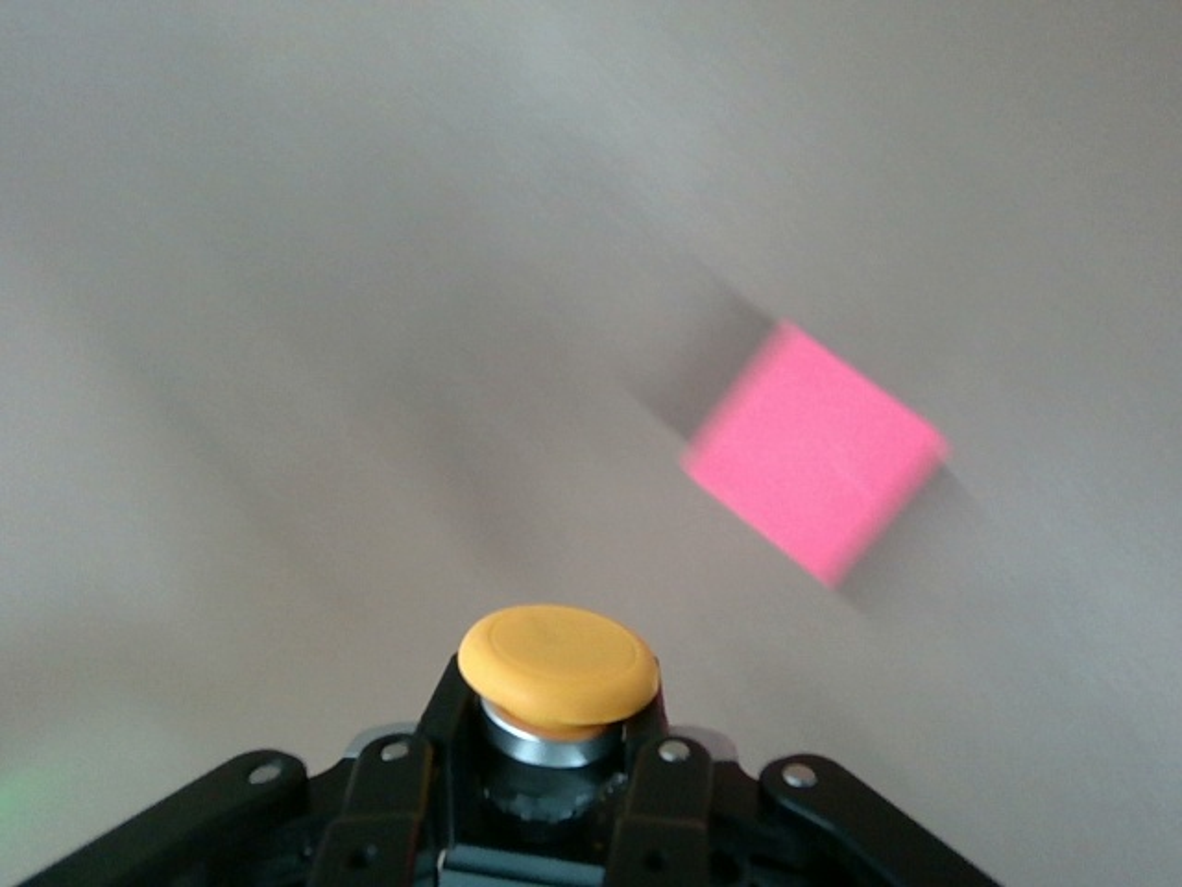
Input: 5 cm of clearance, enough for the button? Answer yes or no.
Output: yes
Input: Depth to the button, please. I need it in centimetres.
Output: 12.9 cm
